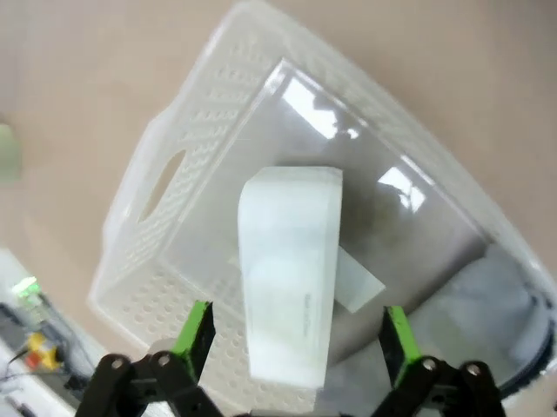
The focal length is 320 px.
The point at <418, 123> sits 17.0 cm from the camera.
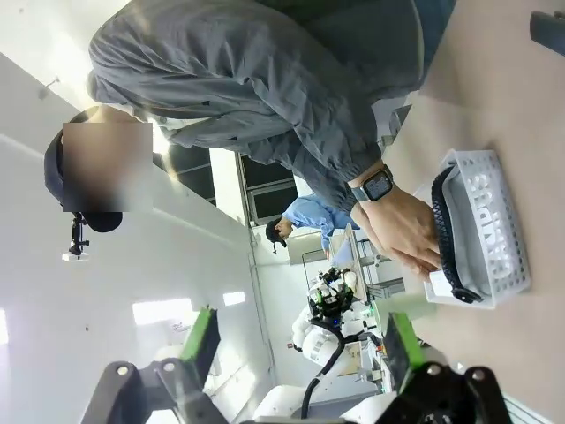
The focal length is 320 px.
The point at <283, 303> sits 516.6 cm from the camera.
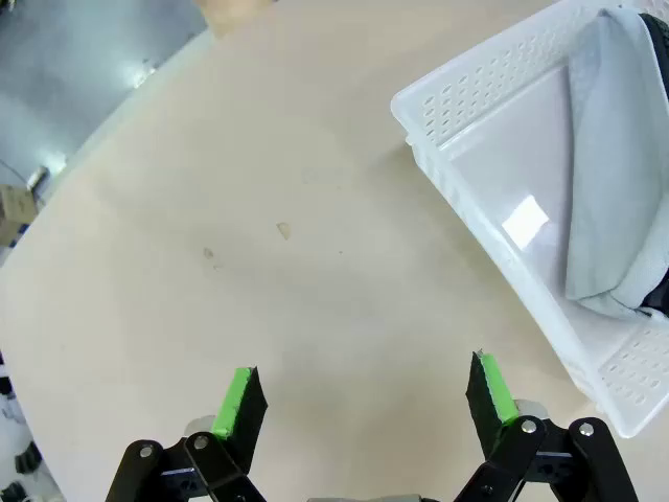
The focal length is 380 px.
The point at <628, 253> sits 19.6 cm from the camera.
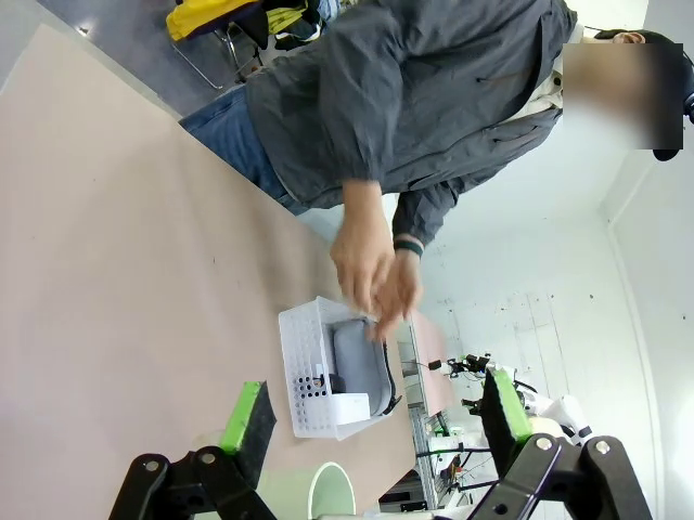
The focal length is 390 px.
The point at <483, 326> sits 357.8 cm from the camera.
